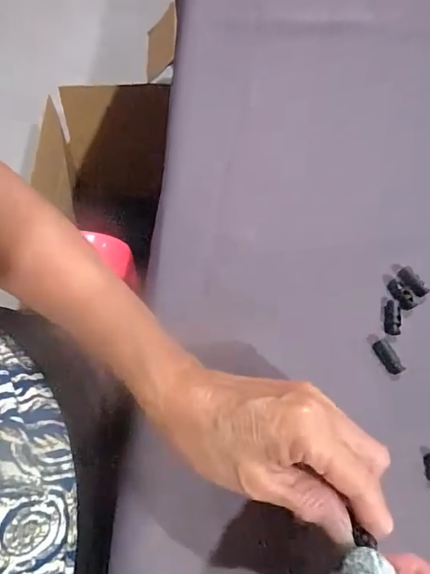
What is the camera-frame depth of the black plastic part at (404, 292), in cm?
31.2
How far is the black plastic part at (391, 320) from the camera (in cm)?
30.6
